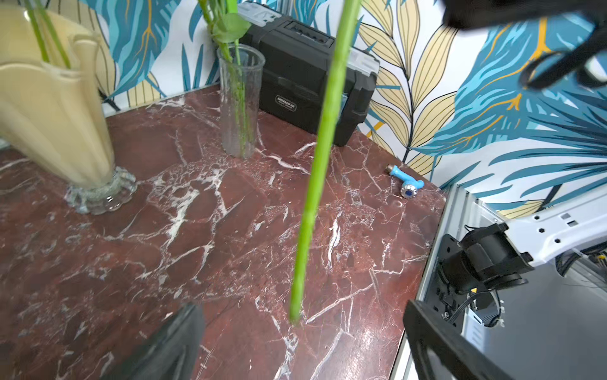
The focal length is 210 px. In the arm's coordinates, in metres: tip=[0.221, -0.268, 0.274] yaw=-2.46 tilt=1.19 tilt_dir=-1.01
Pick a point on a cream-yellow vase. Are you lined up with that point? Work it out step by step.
Cream-yellow vase: pixel (53, 124)
Going straight down, the gripper lands at: (250, 358)
Gap right in the image ≈ -0.251 m
Gap up in the image ≈ 0.175 m
Image right, in the arm's axes = (cos(yaw), sin(yaw)) = (cos(-2.46), sin(-2.46)) = (-0.777, -0.630)
Image up, in the arm's axes = (-sin(yaw), cos(yaw)) = (0.630, -0.777)
Move = gap right × image right + gap up × image up = -0.251 × (-0.777, -0.630) + 0.175 × (0.630, -0.777) = (0.305, 0.022) m
Goal = tip + move = (0.221, -0.268) + (0.305, 0.022) = (0.526, -0.246) m
Distance to move = √(0.305² + 0.022²) = 0.306 m
Lined up (within 0.02 m)? 0.306 ≥ 0.02, so no
